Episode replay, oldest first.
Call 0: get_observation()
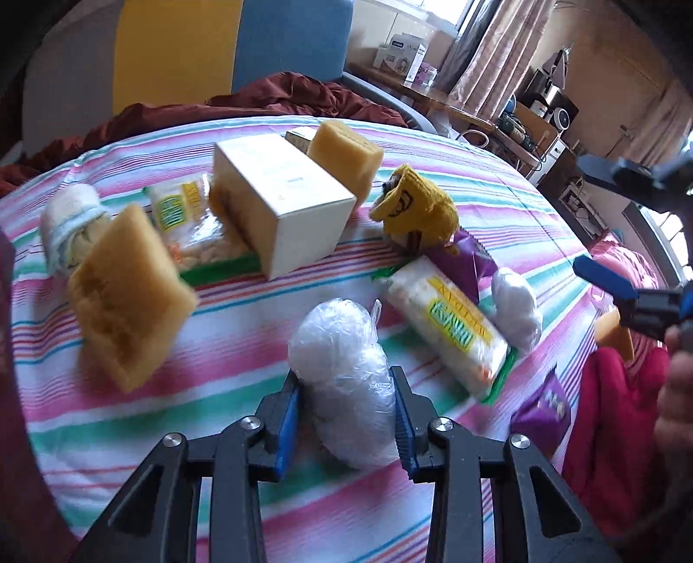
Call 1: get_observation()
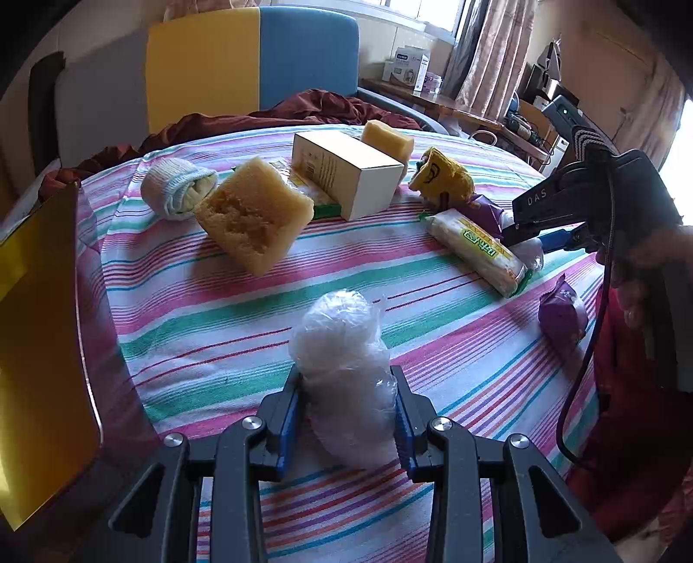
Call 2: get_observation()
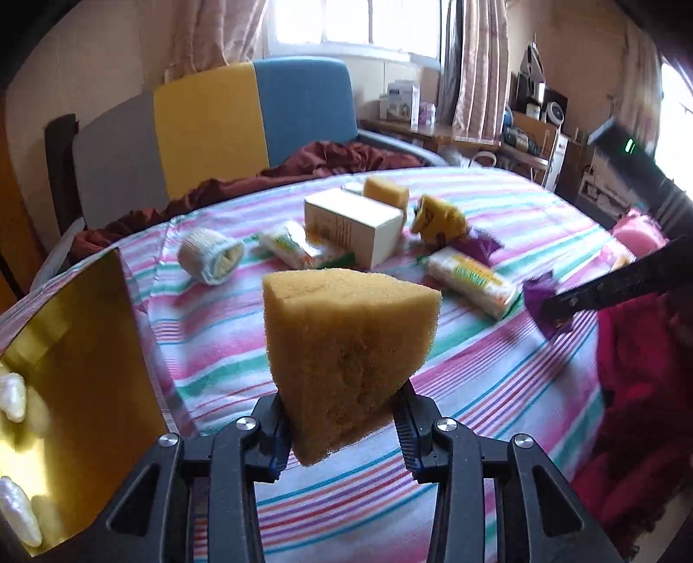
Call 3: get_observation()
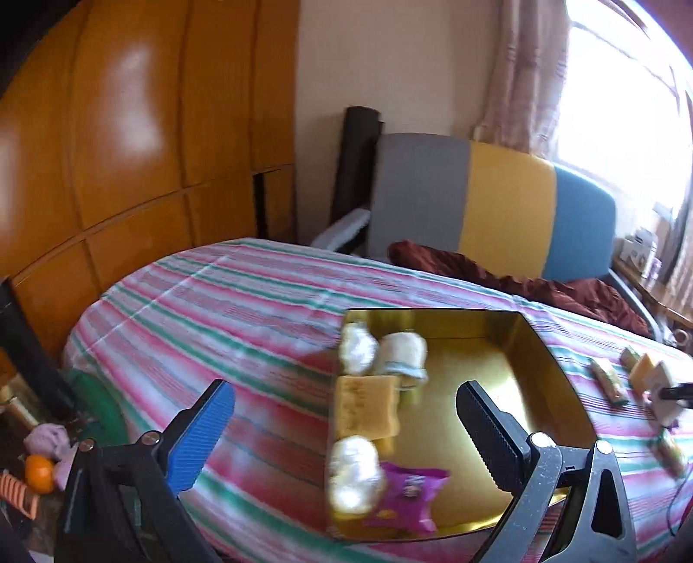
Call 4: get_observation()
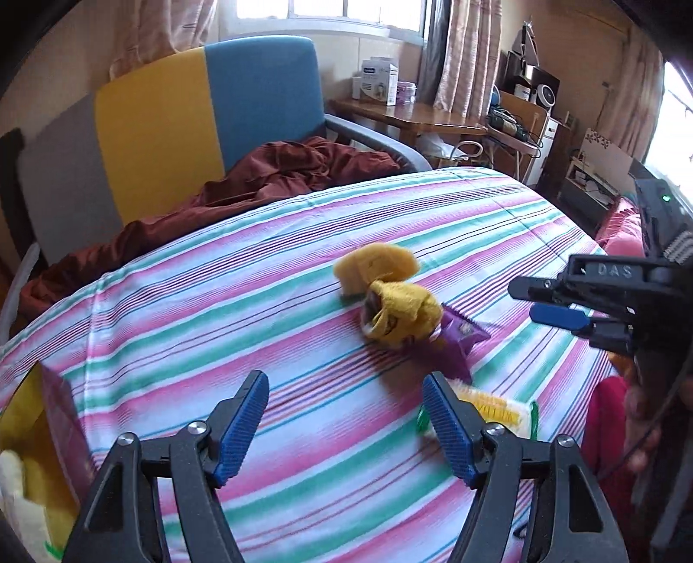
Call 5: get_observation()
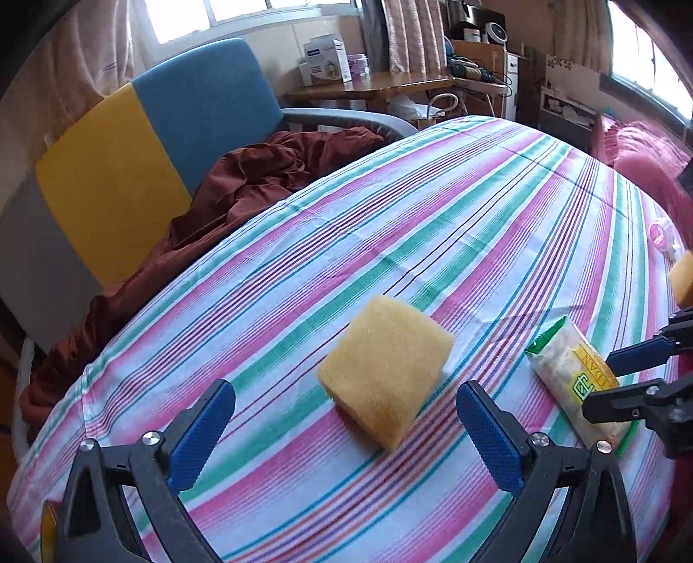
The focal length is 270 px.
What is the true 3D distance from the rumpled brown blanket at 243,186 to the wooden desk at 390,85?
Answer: 0.666 m
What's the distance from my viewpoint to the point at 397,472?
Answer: 0.125 m
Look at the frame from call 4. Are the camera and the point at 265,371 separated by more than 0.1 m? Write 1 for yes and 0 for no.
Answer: 1
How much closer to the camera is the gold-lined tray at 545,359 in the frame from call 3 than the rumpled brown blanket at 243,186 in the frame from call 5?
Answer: 0.117 m
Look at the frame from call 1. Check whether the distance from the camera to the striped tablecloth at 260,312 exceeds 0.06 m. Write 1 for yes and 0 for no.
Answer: 1
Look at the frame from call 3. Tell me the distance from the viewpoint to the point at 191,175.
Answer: 0.705 m
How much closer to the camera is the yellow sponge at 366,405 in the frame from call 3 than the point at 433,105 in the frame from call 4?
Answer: 0.884 m
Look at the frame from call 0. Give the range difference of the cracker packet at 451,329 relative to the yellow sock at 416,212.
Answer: -0.029 m
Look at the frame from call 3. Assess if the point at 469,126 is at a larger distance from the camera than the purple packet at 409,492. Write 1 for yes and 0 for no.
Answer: 1
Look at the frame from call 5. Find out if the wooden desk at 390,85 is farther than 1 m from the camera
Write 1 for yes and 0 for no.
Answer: 0
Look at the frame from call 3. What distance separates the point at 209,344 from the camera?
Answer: 0.358 m
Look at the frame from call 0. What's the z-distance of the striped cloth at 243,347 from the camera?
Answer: 0.129 m
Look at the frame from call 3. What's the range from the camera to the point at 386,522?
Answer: 0.156 m
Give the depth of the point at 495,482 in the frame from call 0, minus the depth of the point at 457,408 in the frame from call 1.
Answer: -0.068 m
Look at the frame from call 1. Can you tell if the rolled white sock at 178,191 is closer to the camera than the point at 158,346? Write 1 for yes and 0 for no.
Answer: 0
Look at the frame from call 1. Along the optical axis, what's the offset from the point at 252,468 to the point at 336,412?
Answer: 0.037 m
